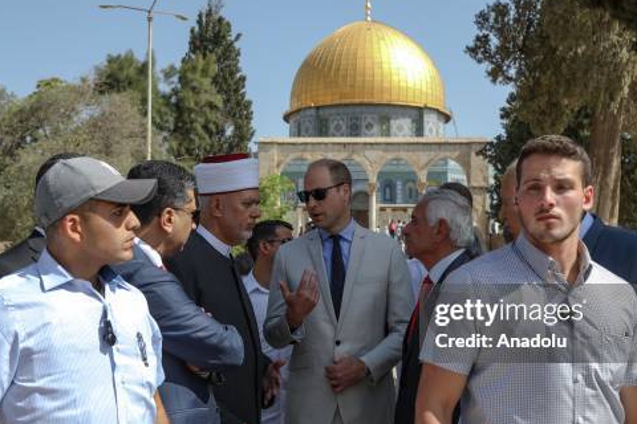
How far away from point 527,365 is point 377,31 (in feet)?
183

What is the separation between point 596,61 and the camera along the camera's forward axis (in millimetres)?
12932

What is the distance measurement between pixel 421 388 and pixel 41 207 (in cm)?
123

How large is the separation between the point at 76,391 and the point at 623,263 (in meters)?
1.82

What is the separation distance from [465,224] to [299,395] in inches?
47.4

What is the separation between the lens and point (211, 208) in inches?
150

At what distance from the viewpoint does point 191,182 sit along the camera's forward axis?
3415 mm

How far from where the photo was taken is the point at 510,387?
219cm

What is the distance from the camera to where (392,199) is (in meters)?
54.6

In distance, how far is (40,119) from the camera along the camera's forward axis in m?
26.9

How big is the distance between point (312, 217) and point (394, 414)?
1087 mm

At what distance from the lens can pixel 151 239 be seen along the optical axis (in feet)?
10.8

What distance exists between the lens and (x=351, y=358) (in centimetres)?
385

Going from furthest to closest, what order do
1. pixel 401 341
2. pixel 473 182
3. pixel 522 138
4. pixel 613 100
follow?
pixel 473 182, pixel 522 138, pixel 613 100, pixel 401 341

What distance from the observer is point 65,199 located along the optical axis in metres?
2.29

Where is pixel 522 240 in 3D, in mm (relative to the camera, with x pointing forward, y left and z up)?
(2359, -619, -87)

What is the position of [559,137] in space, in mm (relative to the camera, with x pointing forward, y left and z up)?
(2381, -737, 229)

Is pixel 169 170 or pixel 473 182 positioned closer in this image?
pixel 169 170

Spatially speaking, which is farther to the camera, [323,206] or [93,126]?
[93,126]

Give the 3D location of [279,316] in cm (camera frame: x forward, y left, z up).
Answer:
(397, 20, -53)

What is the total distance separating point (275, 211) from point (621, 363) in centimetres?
2318

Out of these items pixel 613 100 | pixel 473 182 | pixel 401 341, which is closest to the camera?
pixel 401 341
